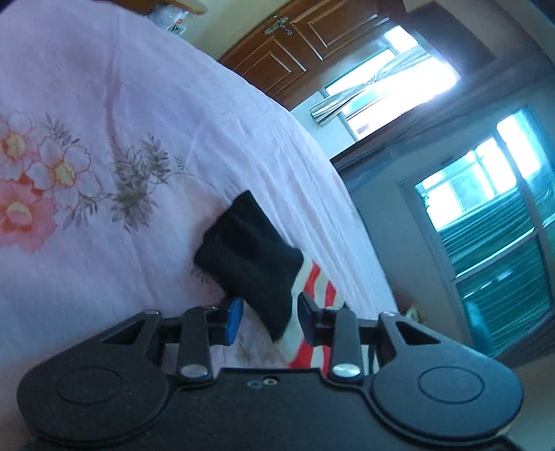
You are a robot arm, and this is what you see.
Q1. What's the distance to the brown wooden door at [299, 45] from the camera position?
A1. 56.7 inches

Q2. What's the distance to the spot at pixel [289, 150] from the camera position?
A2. 13.6 inches

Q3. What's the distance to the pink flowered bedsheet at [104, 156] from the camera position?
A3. 4.7 inches

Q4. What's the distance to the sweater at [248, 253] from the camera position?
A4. 6.8 inches

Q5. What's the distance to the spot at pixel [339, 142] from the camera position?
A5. 122.3 inches

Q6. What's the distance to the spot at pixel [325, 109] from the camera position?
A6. 119.9 inches

